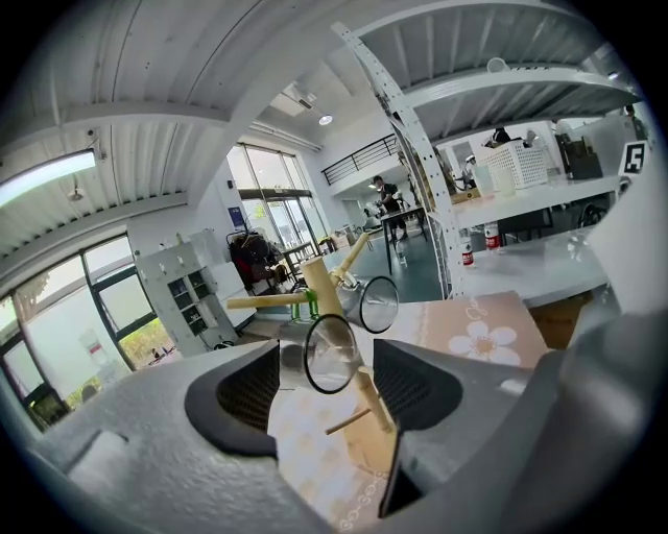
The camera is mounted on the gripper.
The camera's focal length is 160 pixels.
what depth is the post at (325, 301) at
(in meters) It's about 0.130 m away.
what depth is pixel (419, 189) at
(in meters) It's about 0.882 m away.
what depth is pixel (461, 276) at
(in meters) It's about 0.463 m away.
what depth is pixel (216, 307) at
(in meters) It's about 2.162 m away.
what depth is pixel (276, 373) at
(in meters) It's about 0.080 m away.
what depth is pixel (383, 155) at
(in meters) It's about 4.659 m away.
